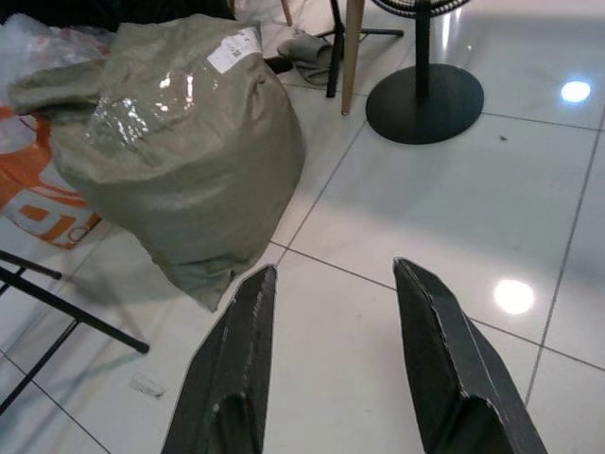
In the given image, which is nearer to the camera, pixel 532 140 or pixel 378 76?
pixel 532 140

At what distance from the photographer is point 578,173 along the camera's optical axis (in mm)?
848

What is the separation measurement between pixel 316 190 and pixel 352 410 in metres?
0.518

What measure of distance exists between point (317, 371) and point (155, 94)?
62.8 cm

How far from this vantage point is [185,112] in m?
0.744

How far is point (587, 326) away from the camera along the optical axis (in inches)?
26.73

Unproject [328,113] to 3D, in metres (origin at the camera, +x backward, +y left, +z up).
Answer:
(-1.133, -0.066, 0.333)

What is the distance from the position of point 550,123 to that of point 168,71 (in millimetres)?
885

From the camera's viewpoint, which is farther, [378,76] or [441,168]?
[378,76]

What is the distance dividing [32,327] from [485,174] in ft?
3.861

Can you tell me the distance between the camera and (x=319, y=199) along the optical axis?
0.969 metres

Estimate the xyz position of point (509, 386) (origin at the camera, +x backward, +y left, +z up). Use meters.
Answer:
(-0.068, -0.036, -0.028)

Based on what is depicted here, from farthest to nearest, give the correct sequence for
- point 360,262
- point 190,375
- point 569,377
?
1. point 360,262
2. point 569,377
3. point 190,375

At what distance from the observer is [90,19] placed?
3.293 ft

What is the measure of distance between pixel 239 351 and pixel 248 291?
0.069ft

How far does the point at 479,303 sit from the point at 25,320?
1093mm

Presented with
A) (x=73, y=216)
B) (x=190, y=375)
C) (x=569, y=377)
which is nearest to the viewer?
(x=190, y=375)

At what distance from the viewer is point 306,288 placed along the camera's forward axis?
2.795ft

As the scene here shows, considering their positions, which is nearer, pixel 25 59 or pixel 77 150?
pixel 77 150

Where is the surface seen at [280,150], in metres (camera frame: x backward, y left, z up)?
(-0.859, 0.057, 0.168)

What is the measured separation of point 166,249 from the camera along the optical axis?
83.6 cm

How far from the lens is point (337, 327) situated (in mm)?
789

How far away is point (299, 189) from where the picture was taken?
100.2 centimetres
